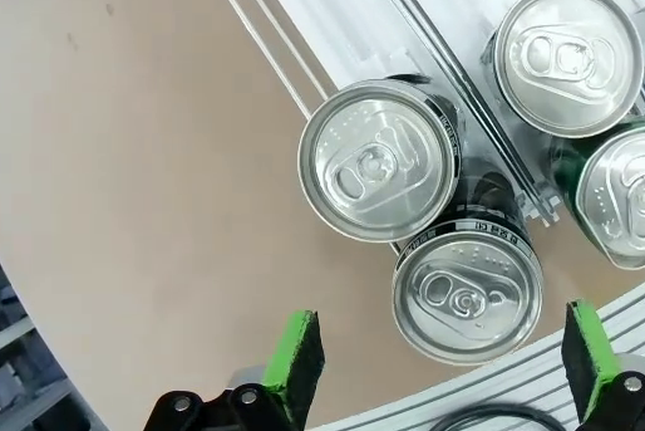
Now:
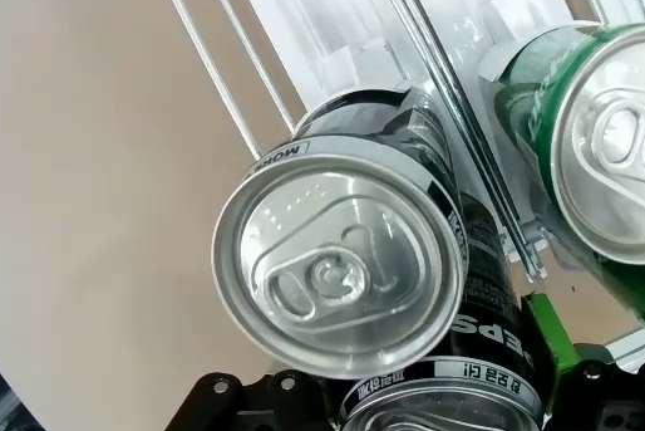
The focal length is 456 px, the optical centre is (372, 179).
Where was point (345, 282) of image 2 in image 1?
[382, 167]
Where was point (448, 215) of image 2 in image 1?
[440, 116]
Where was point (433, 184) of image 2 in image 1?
[430, 100]
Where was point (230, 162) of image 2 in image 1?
[291, 162]
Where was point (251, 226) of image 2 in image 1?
[321, 141]
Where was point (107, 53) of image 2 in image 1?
[181, 84]
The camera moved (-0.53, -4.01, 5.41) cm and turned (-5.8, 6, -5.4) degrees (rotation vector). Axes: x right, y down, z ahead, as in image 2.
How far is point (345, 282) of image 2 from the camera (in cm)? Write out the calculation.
Match in image 1: (382, 167)
Lens distortion: small
With the camera's turn undone = (382, 167) rotated by (5.8, -6, 5.4) degrees = (337, 119)
Parallax in y = 119 − 282 = -163 px
Pixels from centre = 119 − 179 = -60 px
Depth = (focal length × move down − pixels from centre × move ahead) / parallax = (456 × (-4.01) − (-60) × 5.41) / (-163) = (-1828.56 − (-324.6)) / (-163) = -1503.96 / (-163) = 9.2 cm
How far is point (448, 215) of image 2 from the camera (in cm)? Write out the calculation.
Match in image 1: (440, 116)
Lens distortion: small
With the camera's turn undone = (440, 116) rotated by (5.8, -6, 5.4) degrees = (400, 74)
Parallax in y = 74 − 215 = -141 px
Pixels from centre = 74 − 179 = -105 px
Depth = (focal length × move down − pixels from centre × move ahead) / parallax = (456 × (-4.01) − (-105) × 5.41) / (-141) = (-1828.56 − (-568.05)) / (-141) = -1260.51 / (-141) = 8.9 cm
